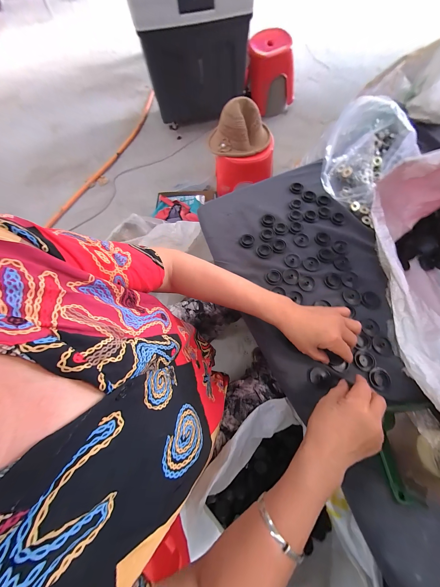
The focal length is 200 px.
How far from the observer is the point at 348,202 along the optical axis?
1.554 ft

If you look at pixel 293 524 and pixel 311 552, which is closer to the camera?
pixel 293 524

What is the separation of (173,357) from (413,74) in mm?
975

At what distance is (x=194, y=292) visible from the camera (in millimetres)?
348

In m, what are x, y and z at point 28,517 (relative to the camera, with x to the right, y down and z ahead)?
(-0.115, 0.135, 0.120)

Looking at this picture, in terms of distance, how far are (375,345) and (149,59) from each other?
65.83 inches

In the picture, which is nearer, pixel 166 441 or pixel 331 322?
pixel 166 441

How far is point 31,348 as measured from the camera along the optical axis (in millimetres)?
148

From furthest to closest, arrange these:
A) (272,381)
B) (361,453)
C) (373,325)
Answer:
(272,381) > (373,325) > (361,453)

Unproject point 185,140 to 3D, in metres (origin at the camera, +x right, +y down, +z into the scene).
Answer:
(-0.231, -1.028, 1.337)

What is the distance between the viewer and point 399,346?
35.1 centimetres

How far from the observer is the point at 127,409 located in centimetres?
19.2

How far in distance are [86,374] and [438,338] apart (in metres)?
0.500

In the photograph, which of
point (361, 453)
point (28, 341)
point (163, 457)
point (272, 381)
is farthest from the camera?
point (272, 381)

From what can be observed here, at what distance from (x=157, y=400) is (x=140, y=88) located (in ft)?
6.999

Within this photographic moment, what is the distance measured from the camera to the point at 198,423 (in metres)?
0.264

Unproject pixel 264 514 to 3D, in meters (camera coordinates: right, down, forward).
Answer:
(0.053, 0.266, 0.240)

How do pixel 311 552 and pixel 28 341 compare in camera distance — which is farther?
pixel 311 552

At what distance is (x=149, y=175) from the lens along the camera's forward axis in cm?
125.8

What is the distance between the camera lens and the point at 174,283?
1.123ft

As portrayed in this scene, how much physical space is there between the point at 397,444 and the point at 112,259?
0.472m

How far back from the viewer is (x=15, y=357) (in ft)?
0.477

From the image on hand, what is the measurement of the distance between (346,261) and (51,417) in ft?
1.668
